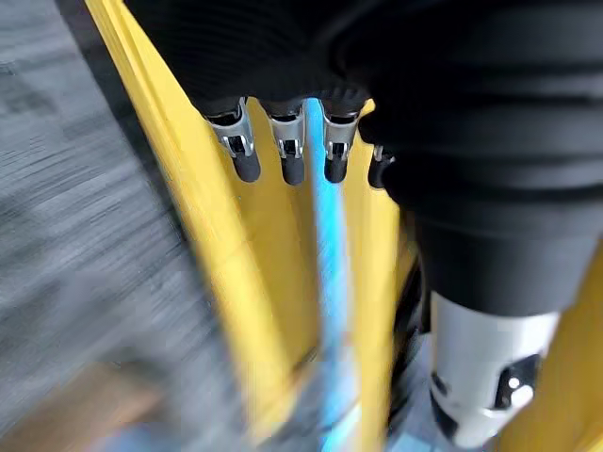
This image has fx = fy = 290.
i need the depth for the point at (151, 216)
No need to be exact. Close to 70cm.
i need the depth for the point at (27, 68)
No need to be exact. Close to 45cm.
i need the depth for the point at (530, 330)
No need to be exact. Close to 6cm.
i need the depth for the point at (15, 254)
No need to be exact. Close to 53cm.
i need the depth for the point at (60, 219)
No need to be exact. Close to 56cm.
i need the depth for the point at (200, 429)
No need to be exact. Close to 89cm.
